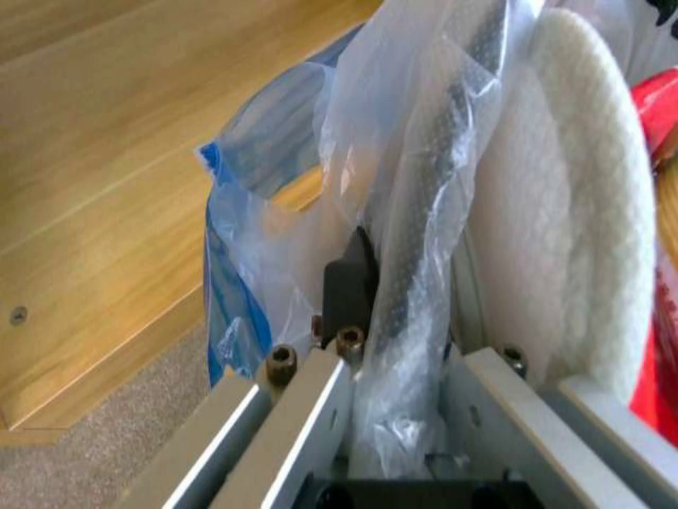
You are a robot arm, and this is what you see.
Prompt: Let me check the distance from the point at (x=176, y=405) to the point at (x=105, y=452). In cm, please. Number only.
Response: 7.7

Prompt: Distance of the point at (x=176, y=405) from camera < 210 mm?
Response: no

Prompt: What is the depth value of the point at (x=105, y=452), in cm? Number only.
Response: 36.7

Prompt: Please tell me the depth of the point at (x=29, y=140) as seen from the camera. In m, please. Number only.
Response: 0.363

